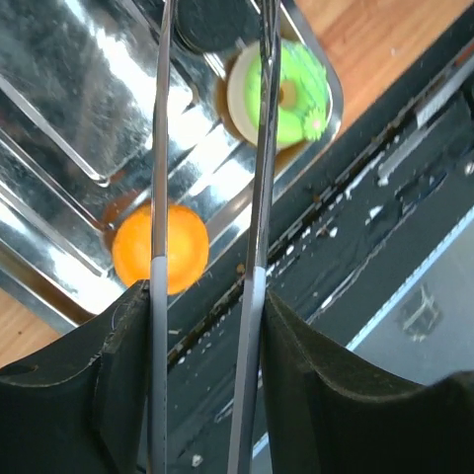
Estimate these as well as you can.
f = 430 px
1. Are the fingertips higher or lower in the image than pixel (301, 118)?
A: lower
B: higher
A
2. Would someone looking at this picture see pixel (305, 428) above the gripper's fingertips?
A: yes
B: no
B
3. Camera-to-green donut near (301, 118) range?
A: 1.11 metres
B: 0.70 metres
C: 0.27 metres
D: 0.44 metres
C
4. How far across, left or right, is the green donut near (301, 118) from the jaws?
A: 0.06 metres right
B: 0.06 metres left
A
